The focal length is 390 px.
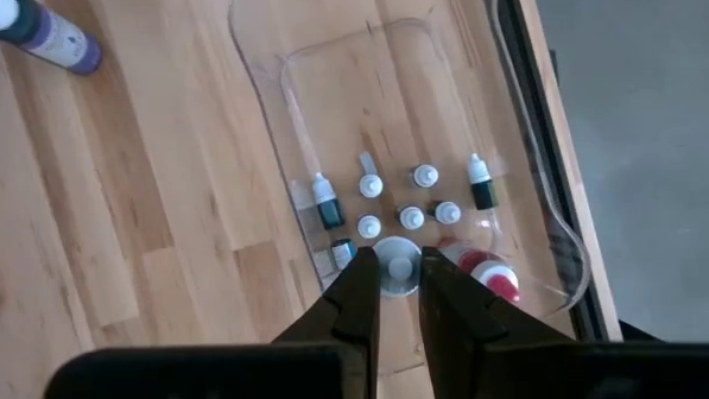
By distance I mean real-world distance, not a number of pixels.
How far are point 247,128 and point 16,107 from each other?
189 millimetres

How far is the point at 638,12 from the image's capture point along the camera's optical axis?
1261mm

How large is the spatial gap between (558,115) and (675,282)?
4.474 ft

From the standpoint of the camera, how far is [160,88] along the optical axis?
0.327 m

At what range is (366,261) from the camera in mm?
94

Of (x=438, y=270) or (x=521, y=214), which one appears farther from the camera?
(x=521, y=214)

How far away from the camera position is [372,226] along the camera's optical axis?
0.296 m

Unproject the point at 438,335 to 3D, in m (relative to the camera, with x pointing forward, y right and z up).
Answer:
(0.079, 0.017, -0.028)

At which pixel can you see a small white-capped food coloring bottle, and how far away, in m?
(396, 267), 0.106 m

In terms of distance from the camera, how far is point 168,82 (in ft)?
1.074

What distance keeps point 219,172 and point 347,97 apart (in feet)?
0.419

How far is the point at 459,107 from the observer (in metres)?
0.339

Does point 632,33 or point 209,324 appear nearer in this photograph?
point 209,324

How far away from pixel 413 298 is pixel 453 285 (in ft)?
0.895

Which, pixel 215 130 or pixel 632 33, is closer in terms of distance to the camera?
pixel 215 130

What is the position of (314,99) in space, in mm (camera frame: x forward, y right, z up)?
(333, -35, 87)

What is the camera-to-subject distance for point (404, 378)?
34.1 cm

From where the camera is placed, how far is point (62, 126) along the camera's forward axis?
32.3cm
